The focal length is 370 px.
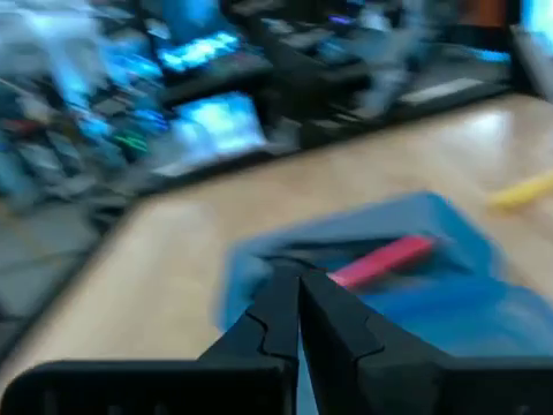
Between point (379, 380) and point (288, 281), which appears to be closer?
point (379, 380)

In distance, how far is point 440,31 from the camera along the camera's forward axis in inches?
25.20

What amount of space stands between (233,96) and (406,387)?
3.779 ft

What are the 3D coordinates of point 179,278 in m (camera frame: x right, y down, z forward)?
(-0.120, 0.087, 0.451)

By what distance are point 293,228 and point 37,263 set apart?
3147 millimetres

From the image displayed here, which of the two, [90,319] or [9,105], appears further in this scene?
[9,105]

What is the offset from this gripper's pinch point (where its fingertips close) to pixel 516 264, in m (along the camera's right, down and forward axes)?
(0.191, 0.026, 0.202)

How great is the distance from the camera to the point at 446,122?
2.082 ft

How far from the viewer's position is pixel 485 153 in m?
0.496

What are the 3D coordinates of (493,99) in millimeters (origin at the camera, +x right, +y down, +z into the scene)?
(375, -187, 664)

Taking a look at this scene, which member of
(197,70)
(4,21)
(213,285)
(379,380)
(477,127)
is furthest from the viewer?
(4,21)

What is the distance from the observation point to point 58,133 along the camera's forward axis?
4.038 m

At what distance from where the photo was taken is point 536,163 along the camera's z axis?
1.438ft

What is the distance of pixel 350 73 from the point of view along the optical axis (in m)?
0.918

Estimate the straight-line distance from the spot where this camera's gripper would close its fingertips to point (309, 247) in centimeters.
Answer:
27.9

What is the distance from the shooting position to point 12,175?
4.059 m

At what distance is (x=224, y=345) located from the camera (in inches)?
2.47

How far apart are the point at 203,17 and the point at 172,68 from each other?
0.584 feet

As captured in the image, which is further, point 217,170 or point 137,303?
point 217,170

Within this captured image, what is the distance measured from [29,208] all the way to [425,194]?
16.194ft

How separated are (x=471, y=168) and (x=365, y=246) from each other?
0.672 feet

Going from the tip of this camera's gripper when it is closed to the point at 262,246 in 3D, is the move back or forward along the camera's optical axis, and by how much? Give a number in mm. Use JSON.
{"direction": "forward", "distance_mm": 282}

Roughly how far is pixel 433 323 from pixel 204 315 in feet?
0.707

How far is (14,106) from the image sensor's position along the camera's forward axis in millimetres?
3960

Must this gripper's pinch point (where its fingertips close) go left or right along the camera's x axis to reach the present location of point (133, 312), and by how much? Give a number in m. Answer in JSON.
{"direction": "left", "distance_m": 0.168}

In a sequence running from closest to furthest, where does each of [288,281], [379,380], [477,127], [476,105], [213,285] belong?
1. [379,380]
2. [288,281]
3. [213,285]
4. [477,127]
5. [476,105]

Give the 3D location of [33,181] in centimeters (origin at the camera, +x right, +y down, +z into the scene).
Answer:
(-278.5, -29.8, 412.1)
